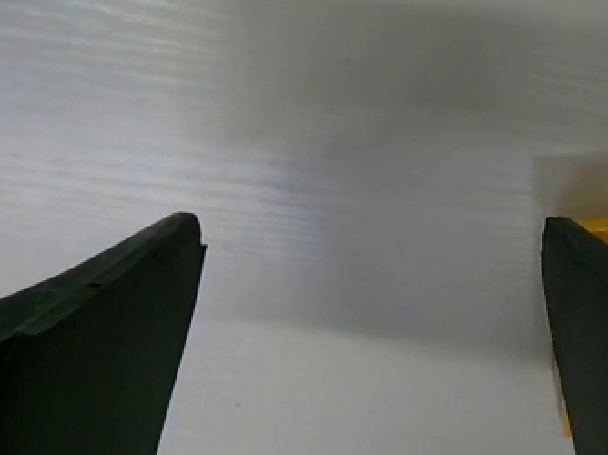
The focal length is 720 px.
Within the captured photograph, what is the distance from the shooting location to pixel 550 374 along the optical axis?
204mm

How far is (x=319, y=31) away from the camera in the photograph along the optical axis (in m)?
0.17

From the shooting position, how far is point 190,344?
0.692 feet

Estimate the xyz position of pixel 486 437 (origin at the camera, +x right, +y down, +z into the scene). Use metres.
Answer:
(0.055, 0.063, 0.217)

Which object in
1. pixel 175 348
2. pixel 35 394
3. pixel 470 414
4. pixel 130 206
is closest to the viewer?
pixel 35 394

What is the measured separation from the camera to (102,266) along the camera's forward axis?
4.61 inches

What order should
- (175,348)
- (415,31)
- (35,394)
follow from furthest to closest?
1. (415,31)
2. (175,348)
3. (35,394)

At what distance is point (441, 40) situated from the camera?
16.3 centimetres

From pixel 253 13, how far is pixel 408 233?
0.07 m

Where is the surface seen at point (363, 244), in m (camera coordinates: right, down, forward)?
(0.016, 0.004, 0.191)

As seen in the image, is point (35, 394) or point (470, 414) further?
point (470, 414)

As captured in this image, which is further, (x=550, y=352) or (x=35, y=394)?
(x=550, y=352)

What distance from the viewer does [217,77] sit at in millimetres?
173

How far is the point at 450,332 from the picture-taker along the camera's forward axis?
0.20m

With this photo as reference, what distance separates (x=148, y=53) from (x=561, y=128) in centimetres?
10.2

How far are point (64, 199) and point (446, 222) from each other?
0.325 ft

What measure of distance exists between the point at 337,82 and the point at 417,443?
0.374 feet

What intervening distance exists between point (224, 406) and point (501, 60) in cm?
12.8

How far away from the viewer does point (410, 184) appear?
0.18m

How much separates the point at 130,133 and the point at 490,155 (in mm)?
90

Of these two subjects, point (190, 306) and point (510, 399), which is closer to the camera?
point (190, 306)

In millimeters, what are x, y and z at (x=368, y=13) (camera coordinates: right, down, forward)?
(15, -50, 162)

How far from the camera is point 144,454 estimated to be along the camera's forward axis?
5.03 inches
